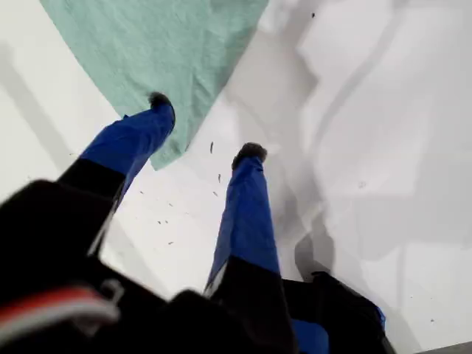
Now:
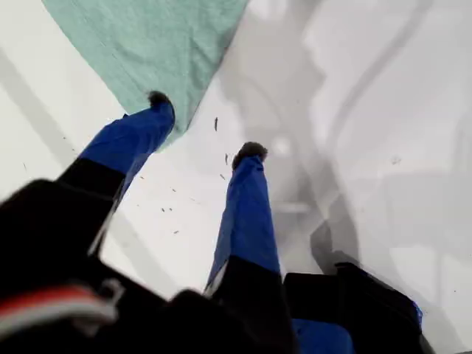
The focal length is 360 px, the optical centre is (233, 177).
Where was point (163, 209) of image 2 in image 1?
[159, 222]
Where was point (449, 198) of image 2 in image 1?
[408, 217]
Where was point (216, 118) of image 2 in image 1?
[212, 142]
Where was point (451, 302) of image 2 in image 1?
[411, 307]
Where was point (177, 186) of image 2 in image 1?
[174, 201]
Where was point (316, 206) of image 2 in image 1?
[299, 220]
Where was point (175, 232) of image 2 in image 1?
[170, 243]
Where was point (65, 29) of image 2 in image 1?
[78, 58]
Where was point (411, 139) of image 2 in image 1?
[377, 167]
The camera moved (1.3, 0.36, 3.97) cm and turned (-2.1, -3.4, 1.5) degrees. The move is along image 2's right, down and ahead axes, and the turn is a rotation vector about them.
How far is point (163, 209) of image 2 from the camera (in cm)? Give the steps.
Same point in image 1: (159, 222)
Lens distortion: small
Without the rotation = (159, 222) rotated by (2.1, 3.4, -1.5) degrees = (182, 210)
Parallax in x = 182 - 163 = 19 px
Pixels from centre = 182 - 233 = -51 px
Depth = (focal length × move right - pixels from centre × move ahead) / parallax = (360 × 1.3 - (-51) × 3.97) / 19 = (468 - (-202.47)) / 19 = 670.47 / 19 = 35.3 cm
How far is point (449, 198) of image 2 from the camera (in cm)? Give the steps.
Same point in image 1: (408, 217)
Lens distortion: small
Without the rotation = (408, 217) rotated by (2.1, 3.4, -1.5) degrees = (435, 200)
Parallax in x = 435 - 449 = -14 px
Pixels from centre = 435 - 233 = 202 px
Depth = (focal length × move right - pixels from centre × move ahead) / parallax = (360 × 1.3 - 202 × 3.97) / (-14) = (468 - 801.94) / (-14) = -333.94 / (-14) = 23.9 cm
